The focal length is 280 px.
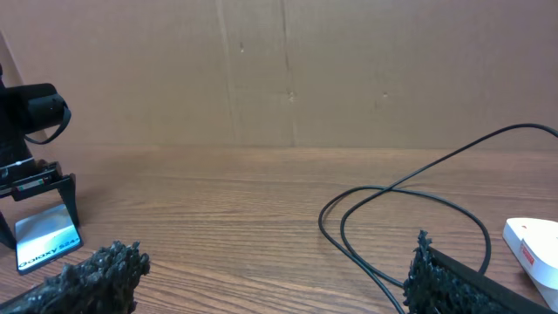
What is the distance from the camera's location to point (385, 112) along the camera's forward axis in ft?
1.895

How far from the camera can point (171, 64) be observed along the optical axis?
0.676 m

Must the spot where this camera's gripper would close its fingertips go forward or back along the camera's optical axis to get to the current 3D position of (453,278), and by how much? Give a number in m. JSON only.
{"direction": "back", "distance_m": 0.022}

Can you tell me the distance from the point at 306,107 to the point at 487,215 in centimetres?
37.7

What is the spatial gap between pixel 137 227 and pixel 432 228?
0.430 metres

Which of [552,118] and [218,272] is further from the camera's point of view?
[552,118]

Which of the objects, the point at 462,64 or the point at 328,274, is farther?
the point at 462,64

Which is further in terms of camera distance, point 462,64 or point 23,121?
point 462,64

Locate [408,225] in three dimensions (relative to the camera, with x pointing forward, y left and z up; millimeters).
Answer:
(378, -177, -94)

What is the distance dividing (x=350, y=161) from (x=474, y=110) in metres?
0.248

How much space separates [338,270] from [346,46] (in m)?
0.417

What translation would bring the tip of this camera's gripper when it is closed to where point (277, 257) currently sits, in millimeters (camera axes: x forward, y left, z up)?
(258, -2, -92)

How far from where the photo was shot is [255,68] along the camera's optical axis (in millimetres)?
620

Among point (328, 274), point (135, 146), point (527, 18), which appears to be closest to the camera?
point (328, 274)

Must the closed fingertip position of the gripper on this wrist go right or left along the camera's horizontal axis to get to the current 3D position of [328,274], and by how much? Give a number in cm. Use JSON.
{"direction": "right", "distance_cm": 5.9}

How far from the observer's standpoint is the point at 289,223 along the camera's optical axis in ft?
1.342

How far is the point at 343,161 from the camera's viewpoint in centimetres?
57.0

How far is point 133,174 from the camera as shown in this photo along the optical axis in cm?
62.5

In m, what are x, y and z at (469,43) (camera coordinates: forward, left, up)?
(0.490, -0.338, 0.197)

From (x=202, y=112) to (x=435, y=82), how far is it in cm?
51.3

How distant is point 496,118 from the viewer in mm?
524

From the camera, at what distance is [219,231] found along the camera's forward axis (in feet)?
1.352

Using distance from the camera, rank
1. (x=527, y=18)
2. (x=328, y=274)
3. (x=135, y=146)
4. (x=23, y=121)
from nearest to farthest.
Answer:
(x=328, y=274) → (x=23, y=121) → (x=527, y=18) → (x=135, y=146)

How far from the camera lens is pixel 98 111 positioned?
80.1cm

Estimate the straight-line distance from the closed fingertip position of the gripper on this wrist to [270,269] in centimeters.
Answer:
26.2

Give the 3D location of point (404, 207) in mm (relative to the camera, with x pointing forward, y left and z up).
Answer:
(415, -189, -76)

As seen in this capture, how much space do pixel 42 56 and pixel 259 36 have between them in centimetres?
64.7
